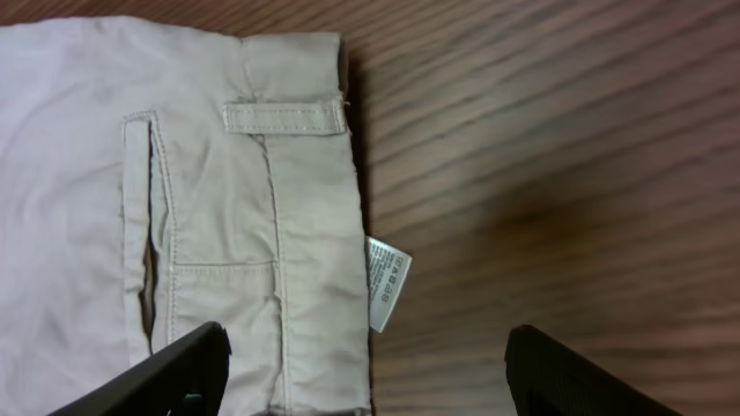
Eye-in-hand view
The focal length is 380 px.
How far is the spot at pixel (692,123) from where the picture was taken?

about 121 mm

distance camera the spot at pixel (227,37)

about 167 mm

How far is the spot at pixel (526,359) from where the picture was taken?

about 83 mm

